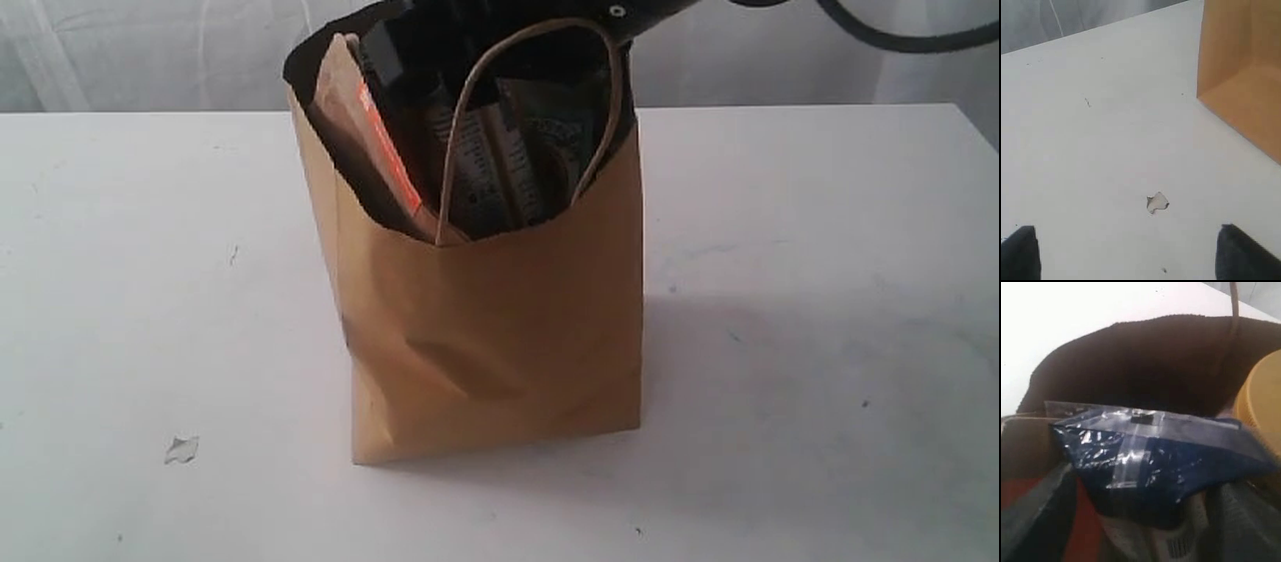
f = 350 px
> The bag seen at column 1275, row 80 — how far ahead of the fingertips along the approach axis? [cm] No need to be exact.
roughly 19cm
> If I wanted my jaws lined up with the bag seen at column 1275, row 80, how far would I slide sideways? [cm] No need to be exact.
12cm right
> wrist camera vertical offset from the gripper's centerline to the bag seen at column 1275, row 80
[cm] No need to be exact.
3cm up
